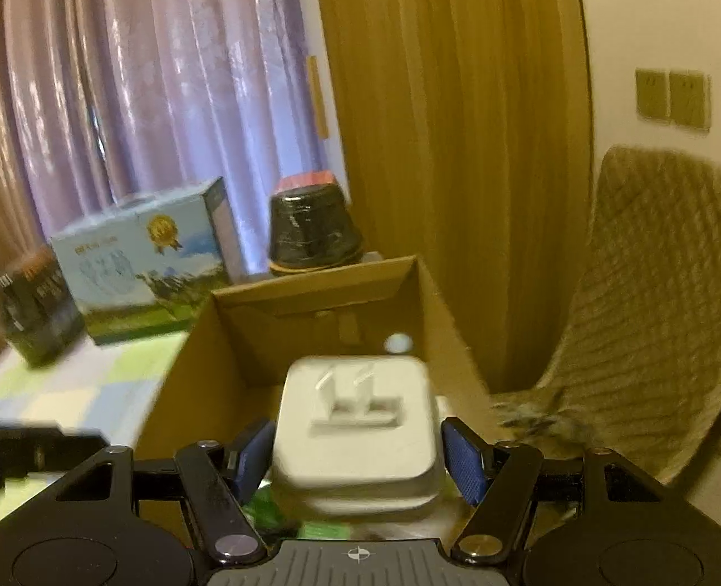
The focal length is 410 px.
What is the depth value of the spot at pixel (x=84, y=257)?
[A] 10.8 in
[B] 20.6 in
B
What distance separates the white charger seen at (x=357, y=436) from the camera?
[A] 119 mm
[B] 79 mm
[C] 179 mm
A
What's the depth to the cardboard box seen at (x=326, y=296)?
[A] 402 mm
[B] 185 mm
A
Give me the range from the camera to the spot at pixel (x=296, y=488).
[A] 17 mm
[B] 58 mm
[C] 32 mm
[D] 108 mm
D
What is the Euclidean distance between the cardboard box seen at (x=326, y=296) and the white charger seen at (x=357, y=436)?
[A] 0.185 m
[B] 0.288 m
B
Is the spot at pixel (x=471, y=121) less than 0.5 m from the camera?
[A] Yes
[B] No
B
